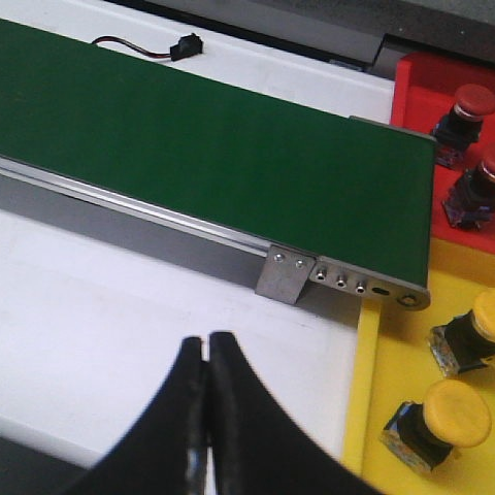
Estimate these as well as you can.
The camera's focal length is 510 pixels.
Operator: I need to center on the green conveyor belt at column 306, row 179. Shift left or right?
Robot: right
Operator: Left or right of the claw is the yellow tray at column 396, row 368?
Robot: right
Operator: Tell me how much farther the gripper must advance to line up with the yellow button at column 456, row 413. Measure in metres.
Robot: approx. 0.141 m
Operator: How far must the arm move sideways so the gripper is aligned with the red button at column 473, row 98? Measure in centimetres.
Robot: 23.3 cm to the right
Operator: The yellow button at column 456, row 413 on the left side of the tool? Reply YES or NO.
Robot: NO
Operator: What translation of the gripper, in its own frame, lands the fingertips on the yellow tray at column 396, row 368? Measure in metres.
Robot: 0.139 m to the right, 0.156 m down, 0.227 m forward
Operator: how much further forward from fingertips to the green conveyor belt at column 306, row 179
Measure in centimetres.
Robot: approx. 28.5 cm
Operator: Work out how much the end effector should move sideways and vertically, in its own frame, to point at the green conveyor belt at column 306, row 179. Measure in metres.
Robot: 0.074 m to the right, 0.026 m down
